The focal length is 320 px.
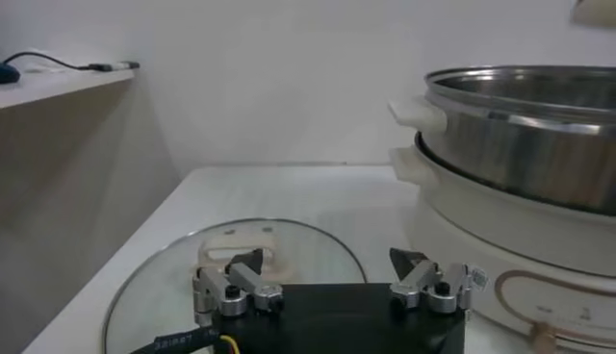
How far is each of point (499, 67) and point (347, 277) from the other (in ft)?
1.126

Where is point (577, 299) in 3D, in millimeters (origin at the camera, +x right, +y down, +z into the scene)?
(217, 97, 255)

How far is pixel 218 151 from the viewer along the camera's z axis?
677mm

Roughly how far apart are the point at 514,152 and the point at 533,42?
1.528 feet

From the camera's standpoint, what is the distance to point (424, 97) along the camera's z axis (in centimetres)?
34.2

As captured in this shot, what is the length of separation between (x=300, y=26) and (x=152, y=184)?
464mm

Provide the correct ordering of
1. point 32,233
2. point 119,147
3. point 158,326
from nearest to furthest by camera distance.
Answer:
point 158,326
point 119,147
point 32,233

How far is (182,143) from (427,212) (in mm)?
527

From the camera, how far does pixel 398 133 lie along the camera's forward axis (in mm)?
651

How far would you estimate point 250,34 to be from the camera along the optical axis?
1.923 ft

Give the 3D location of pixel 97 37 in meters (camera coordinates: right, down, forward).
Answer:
(-0.408, -0.273, 0.598)

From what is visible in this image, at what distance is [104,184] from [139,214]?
9.9 centimetres

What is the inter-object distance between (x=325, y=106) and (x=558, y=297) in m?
0.481

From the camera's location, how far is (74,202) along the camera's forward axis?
28.63 inches

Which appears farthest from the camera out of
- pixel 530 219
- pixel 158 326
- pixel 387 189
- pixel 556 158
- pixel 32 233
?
pixel 32 233

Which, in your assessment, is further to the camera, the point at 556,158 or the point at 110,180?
the point at 110,180

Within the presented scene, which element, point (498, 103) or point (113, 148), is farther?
point (113, 148)

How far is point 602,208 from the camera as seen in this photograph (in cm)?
22.1

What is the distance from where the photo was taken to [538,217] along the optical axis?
248mm

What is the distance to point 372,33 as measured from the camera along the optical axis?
57.6cm

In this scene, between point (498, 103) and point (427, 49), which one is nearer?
point (498, 103)

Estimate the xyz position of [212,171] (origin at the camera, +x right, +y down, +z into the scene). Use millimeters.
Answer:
(-206, -17, 660)

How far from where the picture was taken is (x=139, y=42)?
1.966ft
